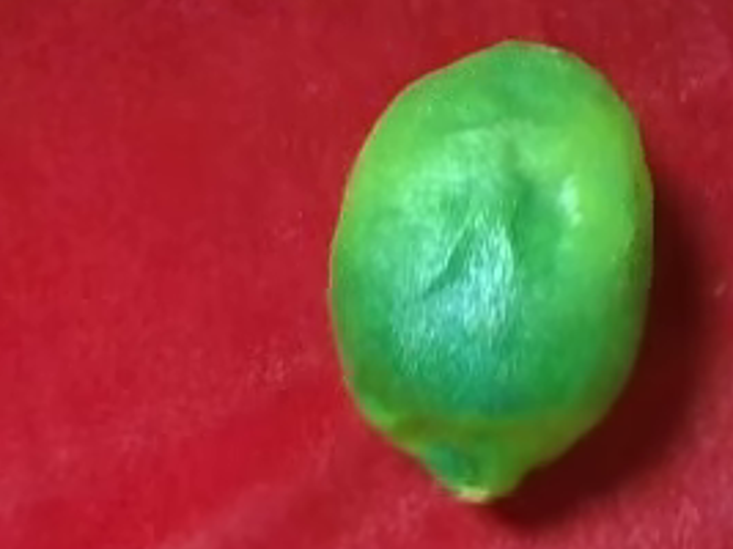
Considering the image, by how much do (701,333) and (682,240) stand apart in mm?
21

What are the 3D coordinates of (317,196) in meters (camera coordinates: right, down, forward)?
(-0.010, -0.016, 0.348)

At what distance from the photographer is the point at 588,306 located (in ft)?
0.875

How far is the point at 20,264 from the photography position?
1.149ft

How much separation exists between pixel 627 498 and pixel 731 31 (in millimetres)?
104

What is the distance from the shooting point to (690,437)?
12.08 inches

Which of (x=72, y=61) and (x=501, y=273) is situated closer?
(x=501, y=273)

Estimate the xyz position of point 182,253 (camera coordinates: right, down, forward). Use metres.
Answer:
(-0.038, -0.004, 0.346)

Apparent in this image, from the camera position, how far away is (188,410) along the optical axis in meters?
0.326

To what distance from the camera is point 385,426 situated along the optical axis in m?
0.282

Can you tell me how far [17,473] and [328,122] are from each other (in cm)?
9.9

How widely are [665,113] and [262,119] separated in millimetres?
82

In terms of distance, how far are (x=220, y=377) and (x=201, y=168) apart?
0.051 metres

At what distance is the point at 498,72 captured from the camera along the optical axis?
0.285 meters

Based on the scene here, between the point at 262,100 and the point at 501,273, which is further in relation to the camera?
the point at 262,100

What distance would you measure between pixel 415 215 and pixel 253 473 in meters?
0.072

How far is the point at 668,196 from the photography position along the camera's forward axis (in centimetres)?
33.5

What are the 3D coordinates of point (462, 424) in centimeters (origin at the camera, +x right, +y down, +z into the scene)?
(1.5, 2.4, 27.2)

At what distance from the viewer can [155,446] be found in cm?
32.3

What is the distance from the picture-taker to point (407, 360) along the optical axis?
10.62 inches
